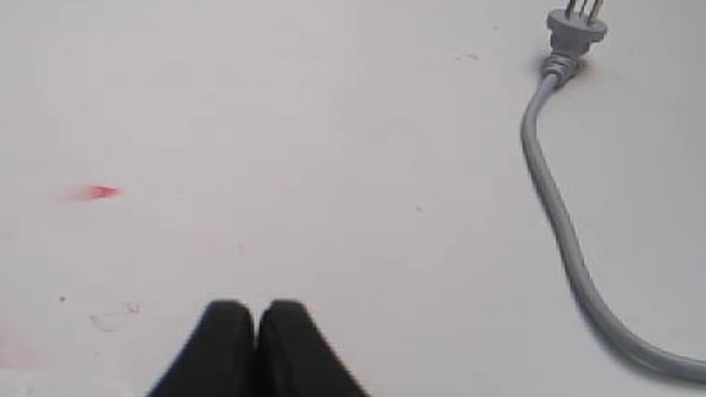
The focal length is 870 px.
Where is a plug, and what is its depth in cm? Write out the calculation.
Position in the image: (576, 29)
Opposite edges: (550, 12), (587, 50)
Span in the image = √((587 - 550)² + (50 - 12)²) = 53 px
Actual span ≈ 3.1 cm
Distance = focal length × actual span / span in the image = 870 × 3.1 / 53 = 50.9 cm
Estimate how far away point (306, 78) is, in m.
0.556
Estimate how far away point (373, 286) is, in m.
0.383
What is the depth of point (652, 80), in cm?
50.7
